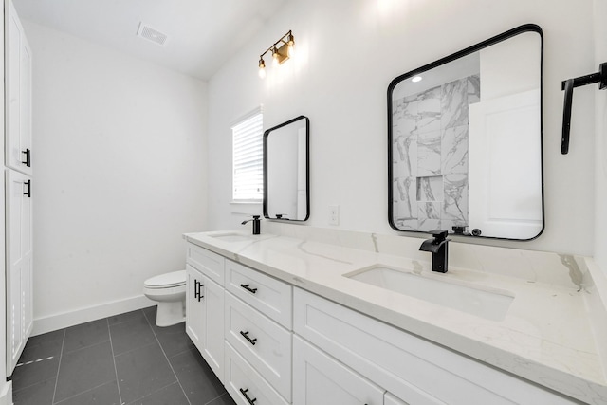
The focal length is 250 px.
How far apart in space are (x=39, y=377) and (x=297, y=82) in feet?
8.33

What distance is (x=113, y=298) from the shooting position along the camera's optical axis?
8.20 feet

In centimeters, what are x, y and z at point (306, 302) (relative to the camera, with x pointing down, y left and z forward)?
(34, -1, 86)

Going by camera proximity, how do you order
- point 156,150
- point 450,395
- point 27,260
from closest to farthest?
1. point 450,395
2. point 27,260
3. point 156,150

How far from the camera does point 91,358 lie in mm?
1792

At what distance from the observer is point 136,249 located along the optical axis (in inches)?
104

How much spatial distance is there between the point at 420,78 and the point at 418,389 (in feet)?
3.82

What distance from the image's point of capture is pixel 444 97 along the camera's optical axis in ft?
3.50

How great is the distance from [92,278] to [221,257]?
1.86 meters

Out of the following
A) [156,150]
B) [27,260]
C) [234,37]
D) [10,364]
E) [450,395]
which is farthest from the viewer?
[156,150]

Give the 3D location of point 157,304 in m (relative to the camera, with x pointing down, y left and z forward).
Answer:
(0.99, 1.41, 2.47)

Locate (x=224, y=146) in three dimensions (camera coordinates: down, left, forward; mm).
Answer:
(-614, 870, 2799)

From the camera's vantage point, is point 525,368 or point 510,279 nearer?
point 525,368

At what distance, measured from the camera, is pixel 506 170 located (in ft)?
3.00

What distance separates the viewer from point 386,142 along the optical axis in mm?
1277

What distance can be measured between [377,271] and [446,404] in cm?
56

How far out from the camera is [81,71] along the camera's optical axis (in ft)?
7.70

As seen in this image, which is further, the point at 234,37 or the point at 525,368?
the point at 234,37

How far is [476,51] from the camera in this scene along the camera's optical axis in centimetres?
99

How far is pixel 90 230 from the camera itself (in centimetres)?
240

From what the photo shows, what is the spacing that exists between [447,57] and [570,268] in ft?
2.89

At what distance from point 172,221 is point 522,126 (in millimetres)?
3028

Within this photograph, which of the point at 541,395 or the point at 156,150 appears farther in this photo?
the point at 156,150
